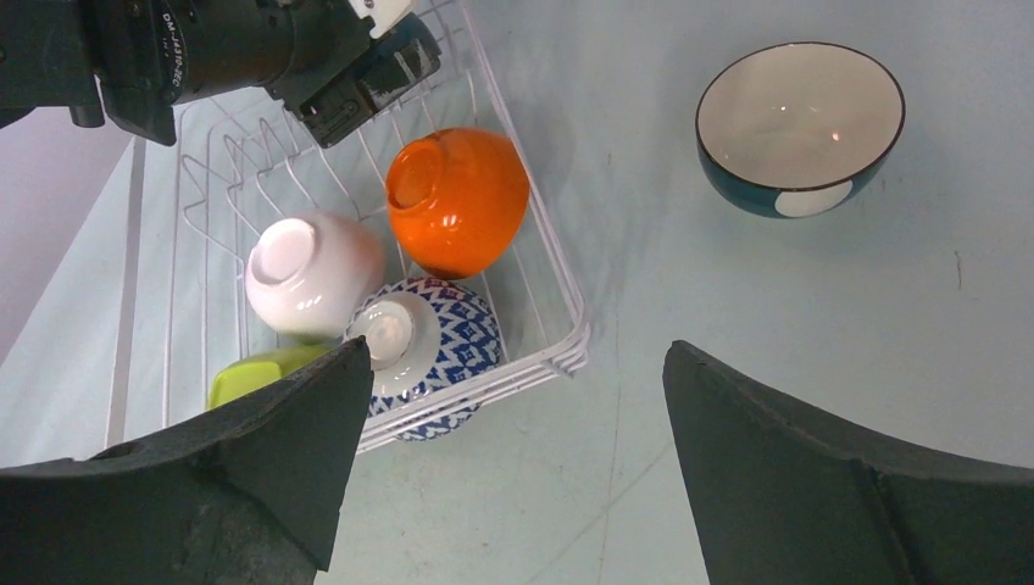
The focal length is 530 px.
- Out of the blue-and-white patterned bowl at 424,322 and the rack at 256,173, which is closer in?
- the blue-and-white patterned bowl
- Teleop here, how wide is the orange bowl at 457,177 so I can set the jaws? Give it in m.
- about 0.101 m
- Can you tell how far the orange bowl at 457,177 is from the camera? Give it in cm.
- about 34.4 cm
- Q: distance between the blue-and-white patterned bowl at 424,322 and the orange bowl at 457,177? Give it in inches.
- about 3.8 in
